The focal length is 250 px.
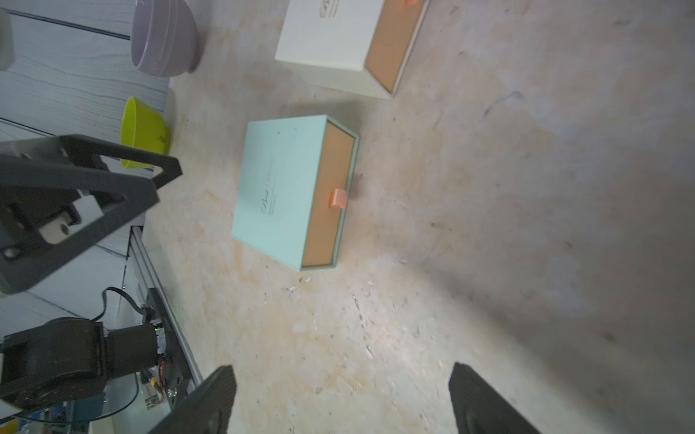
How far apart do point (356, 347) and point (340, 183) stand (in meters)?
0.11

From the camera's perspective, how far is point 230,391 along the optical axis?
85mm

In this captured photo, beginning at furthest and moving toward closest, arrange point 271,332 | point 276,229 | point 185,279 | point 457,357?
1. point 185,279
2. point 271,332
3. point 276,229
4. point 457,357

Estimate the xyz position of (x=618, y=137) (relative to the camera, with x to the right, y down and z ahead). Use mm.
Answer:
(107, -29, 101)

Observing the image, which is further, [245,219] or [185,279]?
[185,279]

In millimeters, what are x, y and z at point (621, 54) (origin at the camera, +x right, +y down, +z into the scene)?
(109, -60, 103)

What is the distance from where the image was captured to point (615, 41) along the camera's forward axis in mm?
105

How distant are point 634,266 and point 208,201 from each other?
14.96 inches

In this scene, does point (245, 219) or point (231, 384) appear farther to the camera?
point (245, 219)

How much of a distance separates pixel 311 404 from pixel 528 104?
23.1 cm

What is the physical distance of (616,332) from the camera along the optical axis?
95 mm

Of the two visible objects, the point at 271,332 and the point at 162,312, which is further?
the point at 162,312

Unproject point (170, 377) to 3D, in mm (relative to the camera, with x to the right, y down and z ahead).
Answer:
(-257, 217, 341)

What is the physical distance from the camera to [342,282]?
0.18 metres

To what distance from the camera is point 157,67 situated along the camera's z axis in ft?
1.12

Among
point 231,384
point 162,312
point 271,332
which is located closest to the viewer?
point 231,384

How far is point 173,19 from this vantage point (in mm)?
323

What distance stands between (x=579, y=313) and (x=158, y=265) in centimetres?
55.8

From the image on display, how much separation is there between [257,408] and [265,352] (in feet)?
0.18

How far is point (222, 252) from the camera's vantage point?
0.30m

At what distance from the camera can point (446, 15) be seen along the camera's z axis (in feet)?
0.49

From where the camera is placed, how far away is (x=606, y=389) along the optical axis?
9.4cm

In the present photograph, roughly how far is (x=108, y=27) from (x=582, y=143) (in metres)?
0.64
